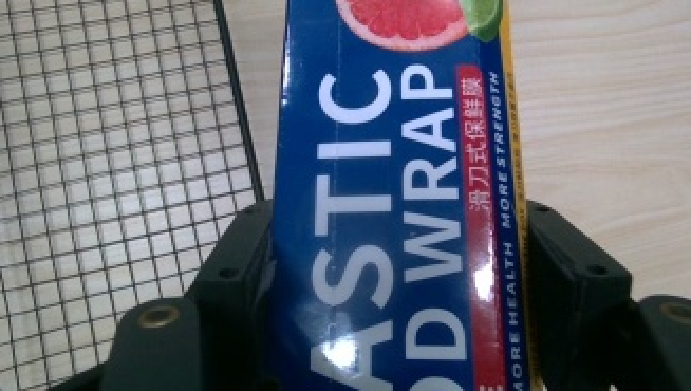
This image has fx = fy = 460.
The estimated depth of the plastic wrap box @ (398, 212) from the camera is 8.5cm.
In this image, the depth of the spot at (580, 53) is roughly 30.1cm.
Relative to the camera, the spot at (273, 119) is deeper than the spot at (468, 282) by 19.4cm.
